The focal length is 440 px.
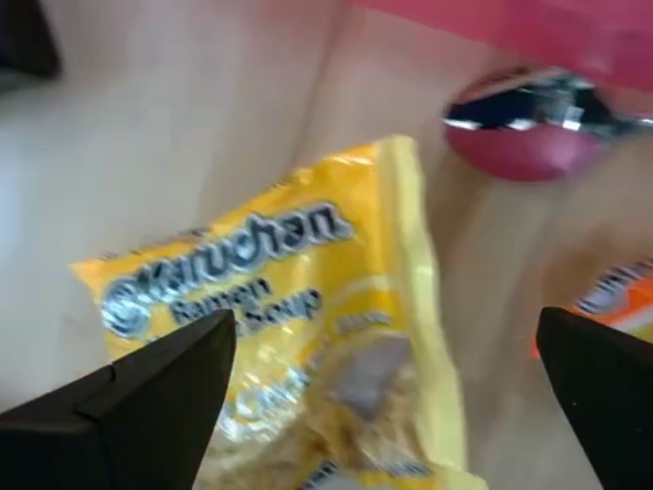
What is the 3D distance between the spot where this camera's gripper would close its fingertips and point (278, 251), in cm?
5.2

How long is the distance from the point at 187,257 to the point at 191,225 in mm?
36

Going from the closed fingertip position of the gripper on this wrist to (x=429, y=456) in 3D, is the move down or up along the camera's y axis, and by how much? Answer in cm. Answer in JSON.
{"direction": "down", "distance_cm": 5.0}

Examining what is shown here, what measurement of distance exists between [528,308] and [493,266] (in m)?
0.023

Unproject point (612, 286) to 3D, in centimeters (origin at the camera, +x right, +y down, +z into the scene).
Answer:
(9.7, 1.4, 14.4)

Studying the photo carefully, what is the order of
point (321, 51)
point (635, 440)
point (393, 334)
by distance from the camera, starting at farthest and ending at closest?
point (321, 51) > point (393, 334) > point (635, 440)

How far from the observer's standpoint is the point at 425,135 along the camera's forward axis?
16.6 cm

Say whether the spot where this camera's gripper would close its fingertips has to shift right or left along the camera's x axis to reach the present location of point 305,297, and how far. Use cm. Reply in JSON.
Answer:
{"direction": "left", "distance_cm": 2.2}

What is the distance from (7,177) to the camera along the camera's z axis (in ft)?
0.643

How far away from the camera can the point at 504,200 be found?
6.54 inches

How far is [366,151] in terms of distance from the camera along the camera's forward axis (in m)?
0.139

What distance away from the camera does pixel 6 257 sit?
204 mm

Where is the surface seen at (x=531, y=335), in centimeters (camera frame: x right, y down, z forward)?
(8.3, 3.7, 17.4)

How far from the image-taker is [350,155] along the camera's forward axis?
14.0 cm

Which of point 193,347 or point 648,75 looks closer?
point 193,347

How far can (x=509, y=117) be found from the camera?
0.134m

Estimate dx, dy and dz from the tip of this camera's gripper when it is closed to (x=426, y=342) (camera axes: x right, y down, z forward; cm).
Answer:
(1.7, 1.2, 3.5)

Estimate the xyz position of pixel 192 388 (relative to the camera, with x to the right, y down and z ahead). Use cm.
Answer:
(-2.5, 2.7, 8.5)

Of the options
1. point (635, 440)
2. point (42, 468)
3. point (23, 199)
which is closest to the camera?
point (42, 468)

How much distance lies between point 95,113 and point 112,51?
2.6cm

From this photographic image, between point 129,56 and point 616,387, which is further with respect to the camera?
point 129,56

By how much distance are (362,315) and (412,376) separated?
2.6 cm

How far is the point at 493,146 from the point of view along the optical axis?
0.139 metres

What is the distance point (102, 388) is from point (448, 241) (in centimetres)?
13.5

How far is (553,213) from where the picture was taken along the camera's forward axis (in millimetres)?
164

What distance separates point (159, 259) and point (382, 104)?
0.100 meters

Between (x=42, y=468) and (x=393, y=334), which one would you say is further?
(x=393, y=334)
